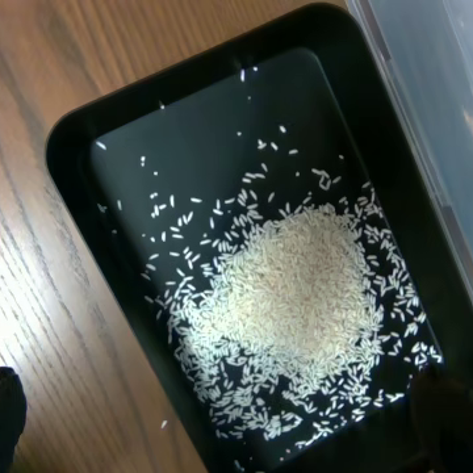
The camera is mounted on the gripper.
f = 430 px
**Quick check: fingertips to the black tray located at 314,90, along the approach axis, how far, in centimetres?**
21.2

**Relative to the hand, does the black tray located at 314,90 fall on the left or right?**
right

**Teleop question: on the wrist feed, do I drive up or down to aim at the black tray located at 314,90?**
up

